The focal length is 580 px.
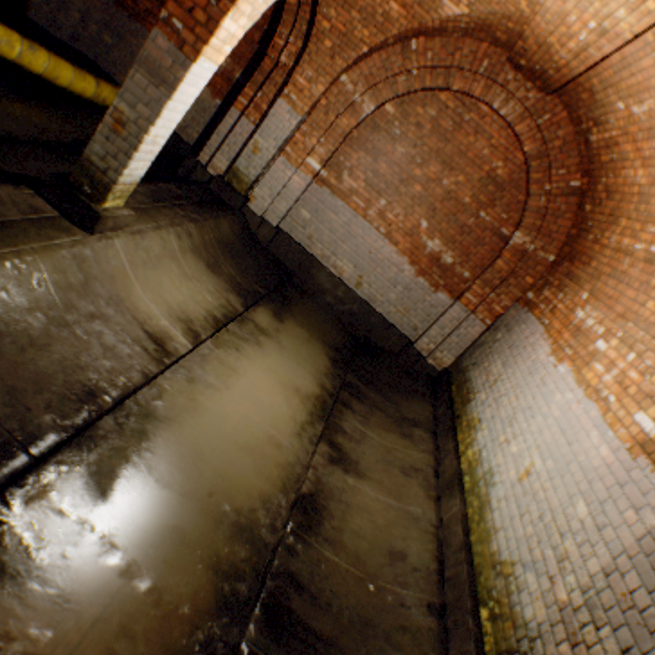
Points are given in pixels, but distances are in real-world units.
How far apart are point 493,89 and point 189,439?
7.21 meters

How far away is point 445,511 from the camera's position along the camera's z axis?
5.86 metres

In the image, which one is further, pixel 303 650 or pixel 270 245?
pixel 270 245

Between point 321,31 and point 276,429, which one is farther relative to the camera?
point 321,31

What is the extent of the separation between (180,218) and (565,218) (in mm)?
5821

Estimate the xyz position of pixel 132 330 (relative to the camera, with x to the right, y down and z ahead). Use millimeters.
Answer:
(-1798, 31, 5164)

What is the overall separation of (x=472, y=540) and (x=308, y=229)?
6424 millimetres

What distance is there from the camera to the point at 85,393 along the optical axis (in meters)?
4.12

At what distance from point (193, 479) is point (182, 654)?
1.41 m

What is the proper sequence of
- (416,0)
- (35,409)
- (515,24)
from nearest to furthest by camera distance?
(35,409) → (515,24) → (416,0)

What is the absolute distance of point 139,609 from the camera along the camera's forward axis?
3236 millimetres

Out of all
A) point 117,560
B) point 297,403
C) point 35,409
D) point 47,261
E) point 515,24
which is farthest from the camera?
point 515,24

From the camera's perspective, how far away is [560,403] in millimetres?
5776

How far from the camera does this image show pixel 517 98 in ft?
29.1

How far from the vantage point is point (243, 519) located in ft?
14.7

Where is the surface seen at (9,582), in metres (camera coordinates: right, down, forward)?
(-1.64, 1.31, 2.83)

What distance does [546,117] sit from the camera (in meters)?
8.87

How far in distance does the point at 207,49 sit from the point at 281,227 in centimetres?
551

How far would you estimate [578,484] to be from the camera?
4.57 m

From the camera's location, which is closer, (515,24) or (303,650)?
(303,650)

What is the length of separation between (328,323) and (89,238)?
5286 mm

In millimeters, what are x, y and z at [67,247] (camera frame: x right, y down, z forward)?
(-2247, -684, 4832)

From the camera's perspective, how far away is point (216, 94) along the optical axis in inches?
403
